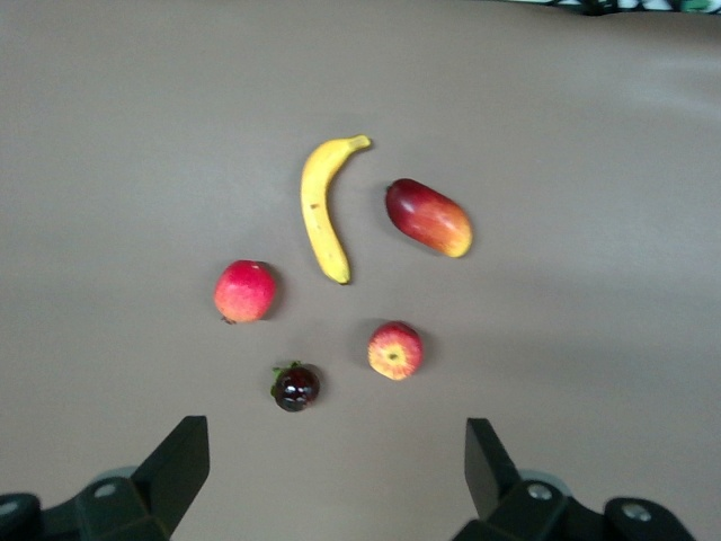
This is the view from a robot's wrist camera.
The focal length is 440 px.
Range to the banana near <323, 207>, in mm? 551
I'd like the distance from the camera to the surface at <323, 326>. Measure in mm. 598
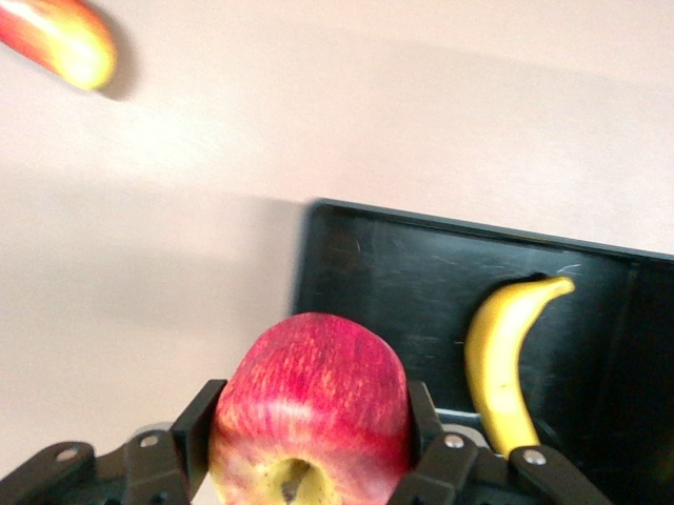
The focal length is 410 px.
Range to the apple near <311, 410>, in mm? 114
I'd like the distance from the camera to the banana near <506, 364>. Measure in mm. 355
